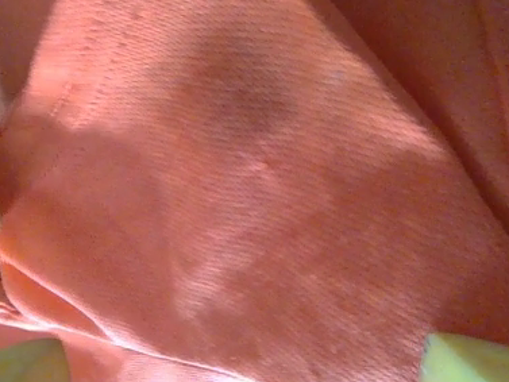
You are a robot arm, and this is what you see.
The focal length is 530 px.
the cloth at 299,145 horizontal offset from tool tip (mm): right: 12
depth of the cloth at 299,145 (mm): 113
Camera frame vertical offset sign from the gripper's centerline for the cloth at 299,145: up
